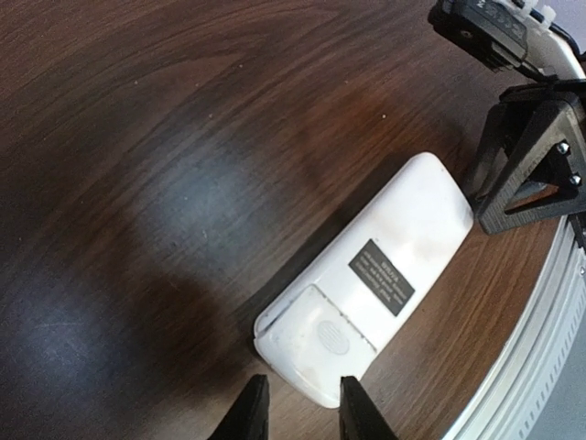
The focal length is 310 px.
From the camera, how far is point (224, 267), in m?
0.133 m

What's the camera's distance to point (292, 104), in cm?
15.4 cm

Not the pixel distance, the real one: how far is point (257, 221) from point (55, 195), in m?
0.097 m

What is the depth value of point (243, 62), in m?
0.146 m

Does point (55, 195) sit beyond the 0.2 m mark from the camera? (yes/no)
No

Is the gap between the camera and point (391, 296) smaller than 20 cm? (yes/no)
Yes

